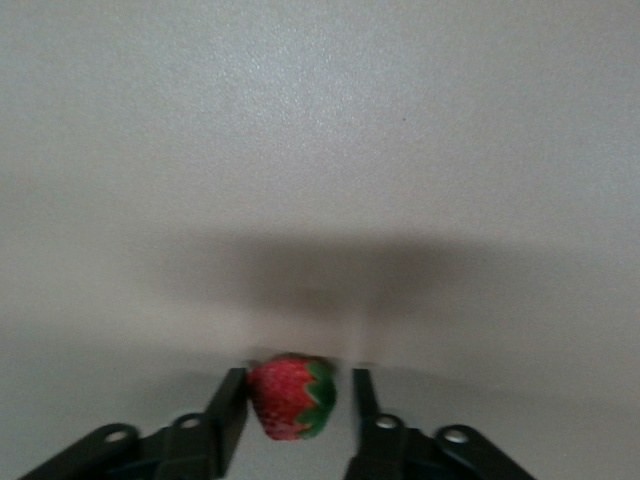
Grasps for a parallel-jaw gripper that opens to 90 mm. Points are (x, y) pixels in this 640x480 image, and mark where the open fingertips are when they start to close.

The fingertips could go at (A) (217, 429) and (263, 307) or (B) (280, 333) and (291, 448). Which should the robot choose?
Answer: B

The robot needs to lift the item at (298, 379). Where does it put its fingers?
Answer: [[284, 336], [297, 446]]

